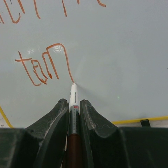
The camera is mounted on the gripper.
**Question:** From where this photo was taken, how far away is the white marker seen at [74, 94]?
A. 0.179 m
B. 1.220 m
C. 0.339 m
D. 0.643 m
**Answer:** A

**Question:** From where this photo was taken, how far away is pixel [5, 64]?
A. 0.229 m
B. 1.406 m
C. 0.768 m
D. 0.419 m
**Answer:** A

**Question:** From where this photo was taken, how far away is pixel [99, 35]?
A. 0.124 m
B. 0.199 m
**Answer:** B

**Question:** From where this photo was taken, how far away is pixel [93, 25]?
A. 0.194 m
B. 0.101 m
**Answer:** A

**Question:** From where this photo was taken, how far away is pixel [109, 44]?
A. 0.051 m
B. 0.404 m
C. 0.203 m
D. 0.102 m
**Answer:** C

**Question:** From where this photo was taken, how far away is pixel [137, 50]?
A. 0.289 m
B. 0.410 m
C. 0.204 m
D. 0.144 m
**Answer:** C

